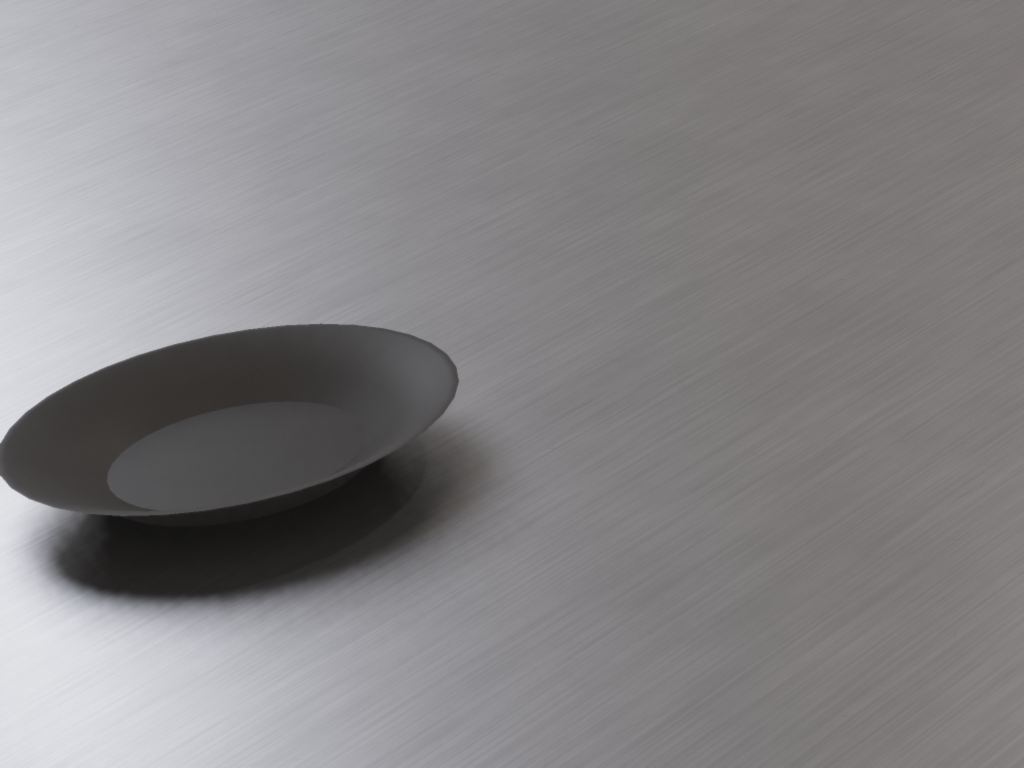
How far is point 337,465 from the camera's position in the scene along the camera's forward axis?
1000 millimetres

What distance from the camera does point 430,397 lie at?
1011mm

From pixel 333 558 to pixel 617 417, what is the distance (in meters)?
0.126

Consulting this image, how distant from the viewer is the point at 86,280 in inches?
48.59

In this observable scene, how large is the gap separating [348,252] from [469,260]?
0.060 meters

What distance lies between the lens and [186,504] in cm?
98.8

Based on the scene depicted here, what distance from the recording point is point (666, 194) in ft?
4.018

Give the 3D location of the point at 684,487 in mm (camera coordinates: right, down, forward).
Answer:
(56, 34, 951)

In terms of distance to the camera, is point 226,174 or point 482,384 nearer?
point 482,384

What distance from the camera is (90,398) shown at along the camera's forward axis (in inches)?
41.75

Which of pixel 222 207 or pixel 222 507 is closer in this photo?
pixel 222 507

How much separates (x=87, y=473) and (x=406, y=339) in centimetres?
12.5

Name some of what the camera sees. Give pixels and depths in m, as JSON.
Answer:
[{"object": "plate", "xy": [228, 423], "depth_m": 1.050}]

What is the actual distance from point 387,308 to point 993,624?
378 millimetres

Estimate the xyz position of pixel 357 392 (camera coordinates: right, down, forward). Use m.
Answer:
(-0.055, 0.003, 1.049)

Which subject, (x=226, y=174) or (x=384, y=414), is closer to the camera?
(x=384, y=414)

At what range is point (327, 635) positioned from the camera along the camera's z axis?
0.890 metres

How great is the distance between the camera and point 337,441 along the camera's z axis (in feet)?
3.345
